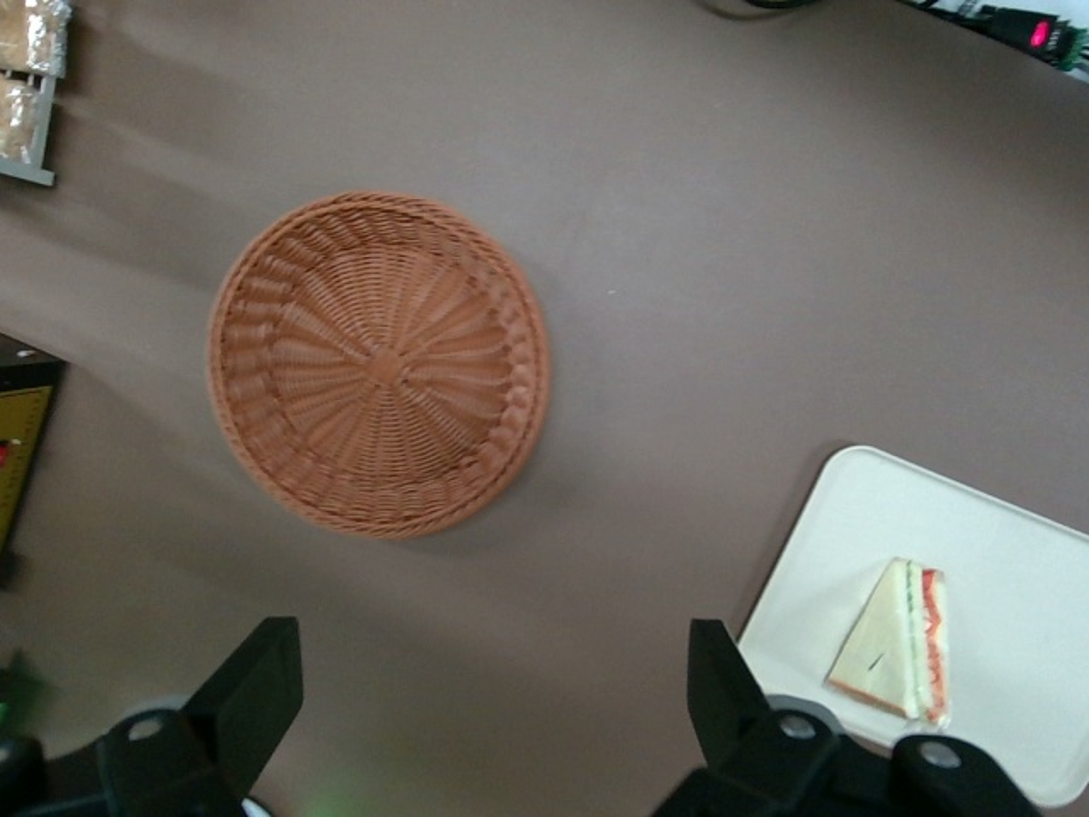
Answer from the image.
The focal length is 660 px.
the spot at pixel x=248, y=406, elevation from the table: 33 mm.
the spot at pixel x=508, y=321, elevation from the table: 29 mm.
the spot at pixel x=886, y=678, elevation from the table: 63 mm.
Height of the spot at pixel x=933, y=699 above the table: 95 mm.
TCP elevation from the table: 452 mm.
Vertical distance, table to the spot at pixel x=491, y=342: 15 mm.
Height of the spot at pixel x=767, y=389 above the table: 0 mm.
